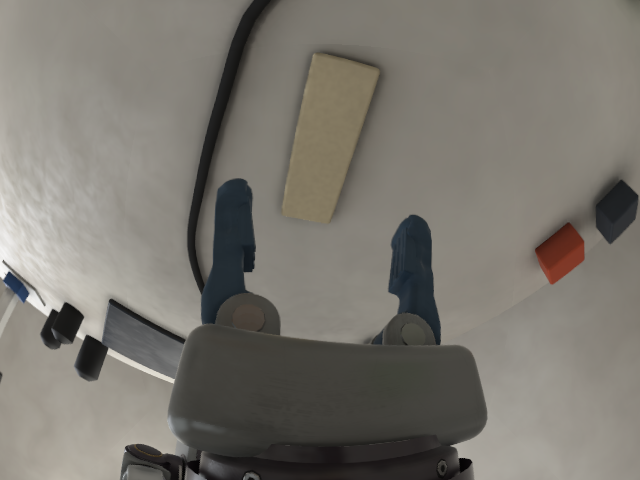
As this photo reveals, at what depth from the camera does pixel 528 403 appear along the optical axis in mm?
788

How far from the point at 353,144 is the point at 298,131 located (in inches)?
1.63

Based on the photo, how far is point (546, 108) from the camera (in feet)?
0.444

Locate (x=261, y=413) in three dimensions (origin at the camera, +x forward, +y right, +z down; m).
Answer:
(0.035, -0.010, 0.030)

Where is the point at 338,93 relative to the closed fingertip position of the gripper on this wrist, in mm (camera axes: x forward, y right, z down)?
(25, 9, -85)

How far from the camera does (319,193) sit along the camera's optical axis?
20.4 centimetres

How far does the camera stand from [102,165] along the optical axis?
18.3cm

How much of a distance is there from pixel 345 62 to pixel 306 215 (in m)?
0.131

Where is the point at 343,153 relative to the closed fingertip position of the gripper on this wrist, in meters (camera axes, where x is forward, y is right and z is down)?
(0.056, 0.014, -0.051)

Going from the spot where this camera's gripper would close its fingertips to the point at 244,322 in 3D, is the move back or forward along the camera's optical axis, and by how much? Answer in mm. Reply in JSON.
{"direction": "back", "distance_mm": 60}

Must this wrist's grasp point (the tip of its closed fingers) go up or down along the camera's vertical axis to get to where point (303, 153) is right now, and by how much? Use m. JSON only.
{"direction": "up", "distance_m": 0.052}

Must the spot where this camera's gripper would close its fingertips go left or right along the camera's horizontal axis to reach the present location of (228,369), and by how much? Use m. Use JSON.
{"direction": "left", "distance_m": 0.020}

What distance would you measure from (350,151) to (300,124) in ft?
0.138

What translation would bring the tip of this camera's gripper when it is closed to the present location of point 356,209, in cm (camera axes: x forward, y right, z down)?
(10.2, 3.0, -1.4)

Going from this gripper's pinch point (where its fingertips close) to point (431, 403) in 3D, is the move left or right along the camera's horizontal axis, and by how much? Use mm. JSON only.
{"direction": "right", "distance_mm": 20}

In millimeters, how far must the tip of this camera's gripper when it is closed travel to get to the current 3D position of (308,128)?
80

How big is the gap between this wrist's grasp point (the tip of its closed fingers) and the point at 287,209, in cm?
10.0

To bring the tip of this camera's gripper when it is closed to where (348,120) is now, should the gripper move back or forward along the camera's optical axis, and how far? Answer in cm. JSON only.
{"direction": "forward", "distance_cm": 3.8}

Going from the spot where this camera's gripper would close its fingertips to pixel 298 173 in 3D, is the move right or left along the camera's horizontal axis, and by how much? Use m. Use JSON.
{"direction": "left", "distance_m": 0.021}

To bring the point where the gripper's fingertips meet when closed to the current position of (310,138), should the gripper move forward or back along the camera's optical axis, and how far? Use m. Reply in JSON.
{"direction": "forward", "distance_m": 0.049}
